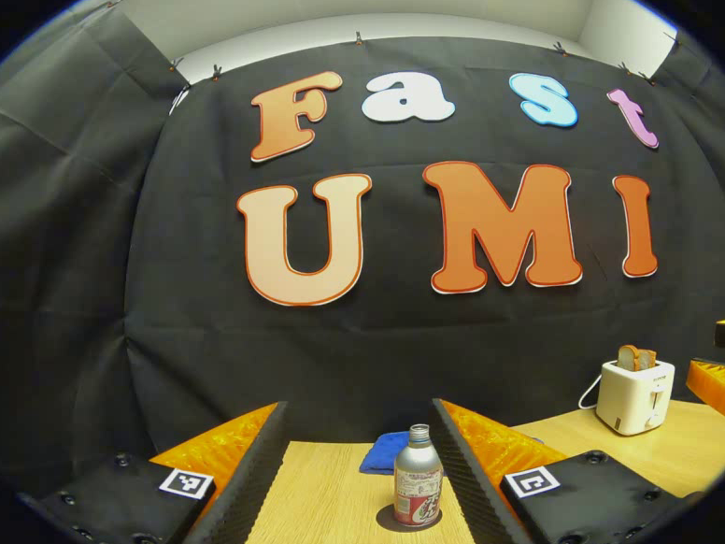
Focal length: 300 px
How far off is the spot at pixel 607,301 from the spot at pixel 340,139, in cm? 78.2 centimetres.
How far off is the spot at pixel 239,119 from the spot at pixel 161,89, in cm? 40.9 centimetres.
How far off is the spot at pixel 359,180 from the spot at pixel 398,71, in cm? 47.0 centimetres.
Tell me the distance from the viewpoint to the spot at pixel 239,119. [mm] 683 millimetres.
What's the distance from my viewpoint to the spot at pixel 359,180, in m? 0.608 metres.
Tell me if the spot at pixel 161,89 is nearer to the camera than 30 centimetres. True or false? False.
